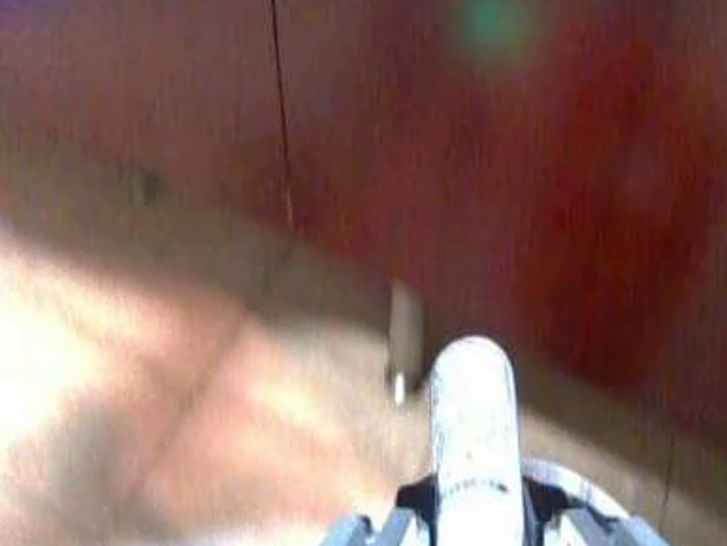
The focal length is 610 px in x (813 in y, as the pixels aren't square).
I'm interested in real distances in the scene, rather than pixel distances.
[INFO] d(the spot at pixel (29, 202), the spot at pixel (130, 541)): 50.9 centimeters
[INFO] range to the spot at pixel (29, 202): 108.1 centimeters
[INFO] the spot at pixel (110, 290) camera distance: 98.9 centimeters
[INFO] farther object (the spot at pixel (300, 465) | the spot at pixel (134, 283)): The spot at pixel (134, 283)
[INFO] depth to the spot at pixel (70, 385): 90.5 centimeters
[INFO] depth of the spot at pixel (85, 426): 87.0 centimeters
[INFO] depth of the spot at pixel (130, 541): 79.4 centimeters
